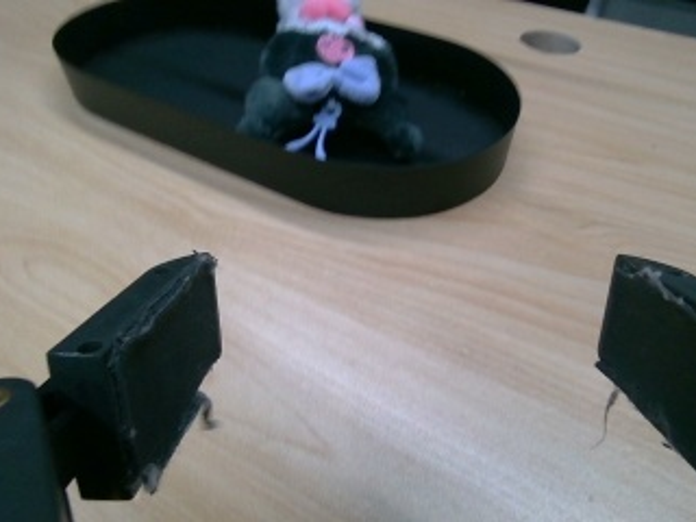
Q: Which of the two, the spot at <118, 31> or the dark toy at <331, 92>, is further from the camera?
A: The spot at <118, 31>.
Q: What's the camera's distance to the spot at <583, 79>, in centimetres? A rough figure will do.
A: Around 34 cm.
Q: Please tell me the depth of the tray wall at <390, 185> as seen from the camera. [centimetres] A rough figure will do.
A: Around 21 cm.
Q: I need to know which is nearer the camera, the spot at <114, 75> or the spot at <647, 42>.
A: The spot at <114, 75>.
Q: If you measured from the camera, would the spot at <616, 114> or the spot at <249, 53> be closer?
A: The spot at <616, 114>.
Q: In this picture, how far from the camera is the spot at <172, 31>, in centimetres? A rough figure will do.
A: Around 36 cm.
